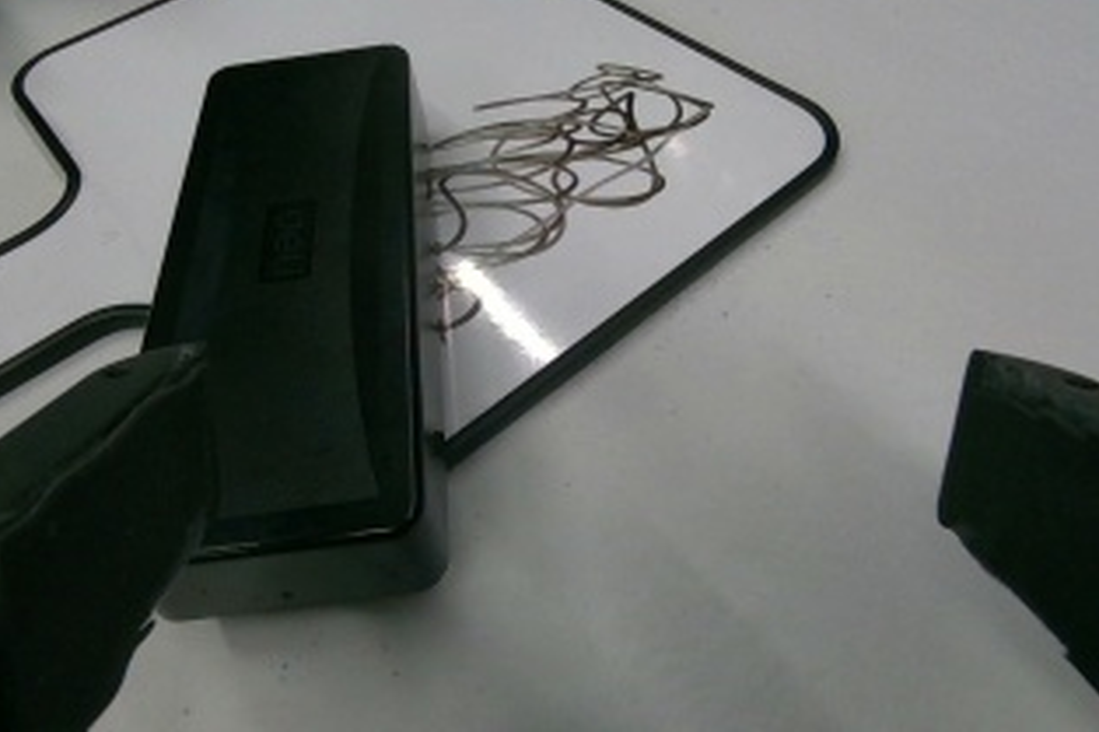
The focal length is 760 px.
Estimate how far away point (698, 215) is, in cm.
18.1
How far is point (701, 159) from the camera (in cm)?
19.3
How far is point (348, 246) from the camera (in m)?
0.144
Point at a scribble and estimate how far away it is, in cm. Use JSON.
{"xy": [519, 169], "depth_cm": 19.6}
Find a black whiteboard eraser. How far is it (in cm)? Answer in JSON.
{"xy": [295, 281], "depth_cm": 13.9}
